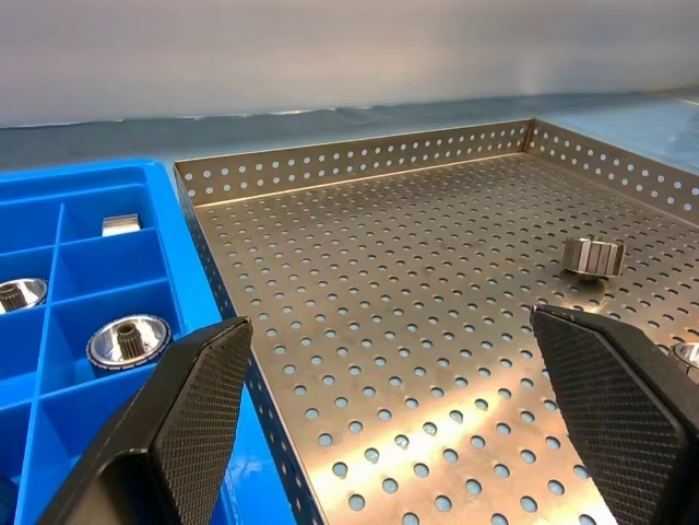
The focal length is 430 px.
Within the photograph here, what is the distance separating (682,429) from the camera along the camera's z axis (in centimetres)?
6.0

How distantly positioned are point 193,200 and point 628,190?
0.42m

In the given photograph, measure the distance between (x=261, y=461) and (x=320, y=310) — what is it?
15.1 cm

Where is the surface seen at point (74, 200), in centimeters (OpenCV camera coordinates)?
(-17.0, -4.1, 26.5)

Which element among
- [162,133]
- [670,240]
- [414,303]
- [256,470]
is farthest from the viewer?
[162,133]

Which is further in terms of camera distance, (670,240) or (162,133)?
(162,133)

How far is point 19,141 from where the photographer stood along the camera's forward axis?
0.46 m

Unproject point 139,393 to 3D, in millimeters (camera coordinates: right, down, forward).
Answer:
(-34, 20, 69)

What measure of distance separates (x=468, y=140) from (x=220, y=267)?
12.68 inches

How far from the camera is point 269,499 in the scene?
11.1 centimetres

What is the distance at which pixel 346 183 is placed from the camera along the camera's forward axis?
42.5 centimetres

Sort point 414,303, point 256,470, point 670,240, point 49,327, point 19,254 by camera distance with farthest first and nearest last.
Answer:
point 670,240, point 414,303, point 19,254, point 49,327, point 256,470

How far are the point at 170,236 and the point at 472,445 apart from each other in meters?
0.18

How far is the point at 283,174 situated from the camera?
1.300ft

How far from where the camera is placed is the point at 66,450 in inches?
6.25

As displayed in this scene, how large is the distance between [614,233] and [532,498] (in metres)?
0.27

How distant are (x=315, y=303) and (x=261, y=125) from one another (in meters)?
0.35

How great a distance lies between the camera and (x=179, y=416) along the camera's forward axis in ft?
0.22

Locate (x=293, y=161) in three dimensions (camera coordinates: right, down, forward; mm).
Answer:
(-52, -97, 399)

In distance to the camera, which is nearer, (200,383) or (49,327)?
(200,383)

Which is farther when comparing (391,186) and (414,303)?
(391,186)

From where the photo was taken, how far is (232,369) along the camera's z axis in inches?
3.64

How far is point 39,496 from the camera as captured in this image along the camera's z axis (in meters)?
0.13
